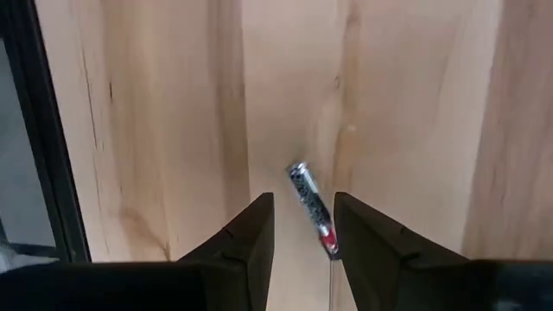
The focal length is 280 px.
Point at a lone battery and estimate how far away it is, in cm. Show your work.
Pixel: (311, 207)
Edges: (295, 163), (338, 258)
Apparent span = √((338 - 295)² + (258 - 163)²) = 104 px
Physical span ≈ 4.6 cm
Distance = focal length · physical span / apparent span = 280 · 4.6 / 104 = 12.4 cm
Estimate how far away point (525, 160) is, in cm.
9.7
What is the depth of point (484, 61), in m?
0.092
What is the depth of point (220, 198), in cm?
12.6
